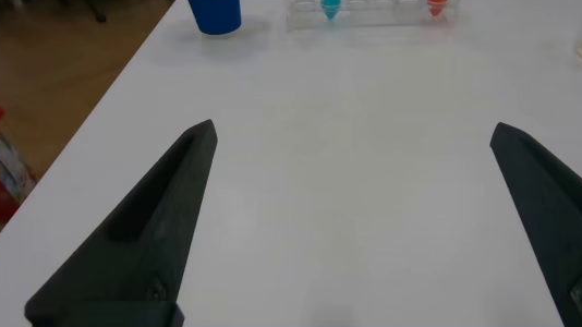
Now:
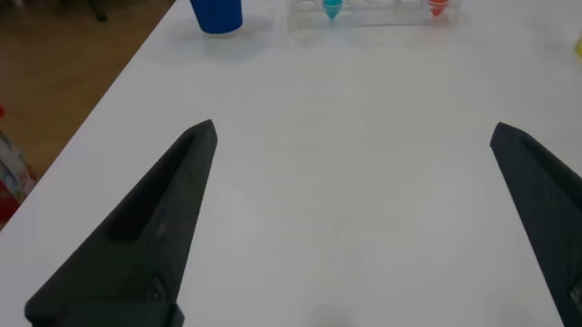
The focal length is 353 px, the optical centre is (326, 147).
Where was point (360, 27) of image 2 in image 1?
[359, 27]
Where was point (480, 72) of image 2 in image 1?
[478, 72]
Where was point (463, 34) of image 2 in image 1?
[462, 34]
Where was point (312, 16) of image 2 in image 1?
[310, 17]
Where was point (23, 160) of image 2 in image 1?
[23, 162]
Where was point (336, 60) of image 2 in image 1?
[335, 60]
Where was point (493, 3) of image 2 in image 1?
[491, 3]
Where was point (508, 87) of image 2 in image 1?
[507, 87]
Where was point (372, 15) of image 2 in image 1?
[370, 15]
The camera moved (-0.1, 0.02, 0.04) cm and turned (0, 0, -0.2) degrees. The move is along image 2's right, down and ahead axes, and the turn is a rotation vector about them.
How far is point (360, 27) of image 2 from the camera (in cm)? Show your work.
Same point in image 1: (359, 27)
Lens distortion: small
Without the rotation = (359, 27) rotated by (0, 0, 0.2) degrees = (359, 27)
Parallax in x = 359 − 360 = -1 px, too small to triangulate
Estimated depth ≈ 49.9 cm
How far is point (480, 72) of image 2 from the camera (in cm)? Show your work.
Same point in image 1: (478, 72)
Lens distortion: small
Without the rotation = (478, 72) rotated by (0, 0, 0.2) degrees = (478, 73)
Parallax in x = 478 − 480 = -2 px, too small to triangulate
Estimated depth ≈ 41.2 cm
